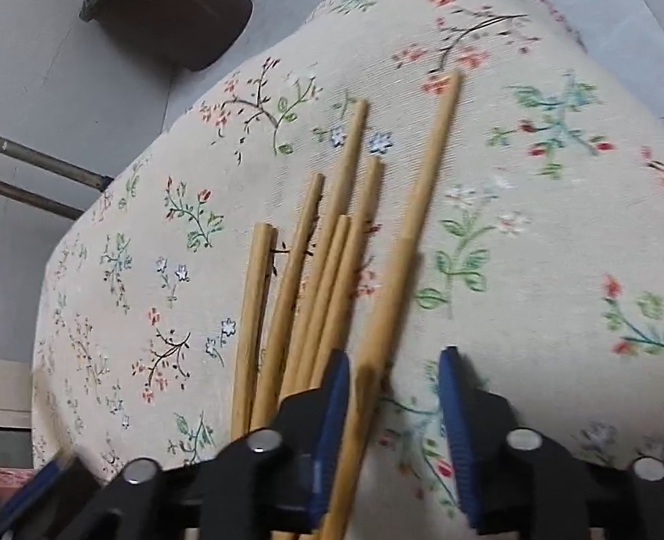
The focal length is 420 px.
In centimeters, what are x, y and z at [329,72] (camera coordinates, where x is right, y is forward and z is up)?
(-0.3, 16.7, 8.6)

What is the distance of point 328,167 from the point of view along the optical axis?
0.542ft

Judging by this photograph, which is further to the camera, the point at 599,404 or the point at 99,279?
the point at 99,279

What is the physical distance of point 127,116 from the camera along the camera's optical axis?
0.748m

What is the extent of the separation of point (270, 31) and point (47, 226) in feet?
1.709

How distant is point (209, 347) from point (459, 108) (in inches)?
5.94

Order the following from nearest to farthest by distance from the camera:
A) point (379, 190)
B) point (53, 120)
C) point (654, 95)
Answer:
point (379, 190)
point (654, 95)
point (53, 120)

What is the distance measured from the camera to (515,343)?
0.115 m

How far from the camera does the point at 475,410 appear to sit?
0.084 meters

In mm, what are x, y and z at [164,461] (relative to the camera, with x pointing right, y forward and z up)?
(-96, 202, -105)

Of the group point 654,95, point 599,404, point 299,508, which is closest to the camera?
point 299,508

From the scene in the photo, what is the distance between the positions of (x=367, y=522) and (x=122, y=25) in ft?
2.771

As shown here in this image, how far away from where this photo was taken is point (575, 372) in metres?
0.103

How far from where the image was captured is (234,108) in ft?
0.648

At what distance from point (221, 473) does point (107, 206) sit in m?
0.258

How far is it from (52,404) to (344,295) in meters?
0.361

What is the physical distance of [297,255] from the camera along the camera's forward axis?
0.167m

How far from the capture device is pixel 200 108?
0.217m

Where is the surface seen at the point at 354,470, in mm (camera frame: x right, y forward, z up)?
(6, 135, -71)

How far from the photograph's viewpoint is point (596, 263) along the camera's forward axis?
4.19 inches

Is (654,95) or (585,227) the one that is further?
(654,95)

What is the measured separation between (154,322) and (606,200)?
0.222 metres

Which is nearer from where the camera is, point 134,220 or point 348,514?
point 348,514
